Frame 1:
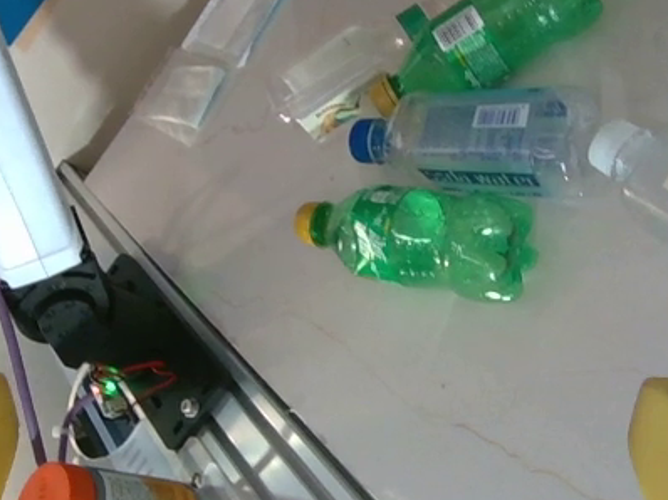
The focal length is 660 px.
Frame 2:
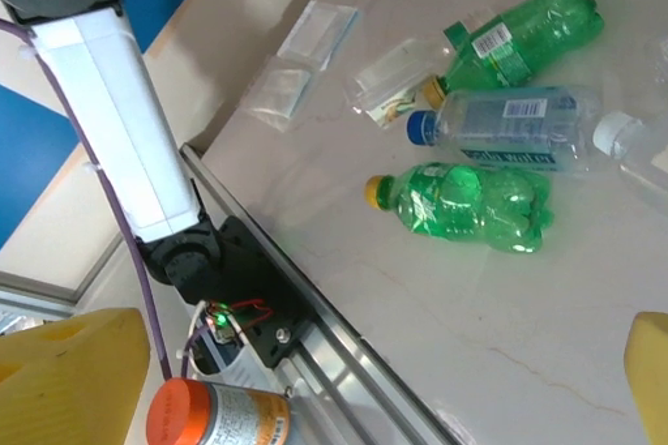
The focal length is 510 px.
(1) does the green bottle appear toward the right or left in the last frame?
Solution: right
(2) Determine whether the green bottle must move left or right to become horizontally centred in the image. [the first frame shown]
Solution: left
